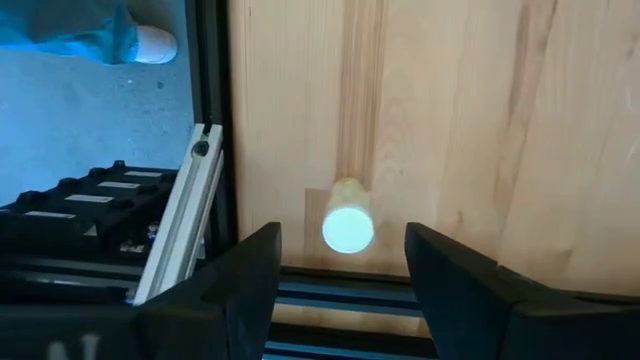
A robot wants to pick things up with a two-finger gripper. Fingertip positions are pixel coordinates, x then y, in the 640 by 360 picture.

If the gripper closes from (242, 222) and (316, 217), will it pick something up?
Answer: No

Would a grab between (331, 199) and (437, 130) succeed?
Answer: No

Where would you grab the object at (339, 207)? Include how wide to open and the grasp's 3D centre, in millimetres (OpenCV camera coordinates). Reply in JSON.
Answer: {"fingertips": [[310, 203], [390, 211]], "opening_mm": 48, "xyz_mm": [19, 17, 194]}

